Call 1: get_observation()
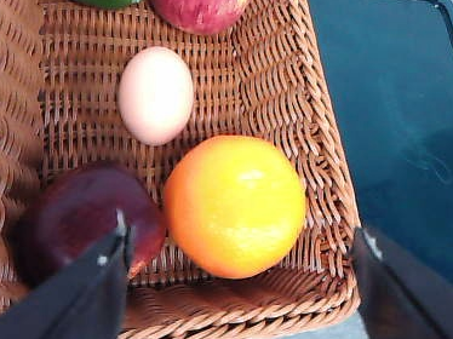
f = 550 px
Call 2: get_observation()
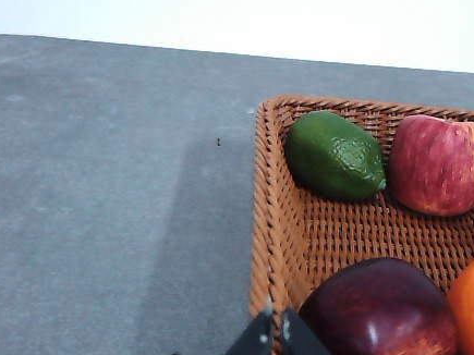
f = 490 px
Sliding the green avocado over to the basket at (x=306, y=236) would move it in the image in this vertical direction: down.
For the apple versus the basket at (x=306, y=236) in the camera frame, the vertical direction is up.
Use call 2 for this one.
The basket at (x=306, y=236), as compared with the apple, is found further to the left in the image.
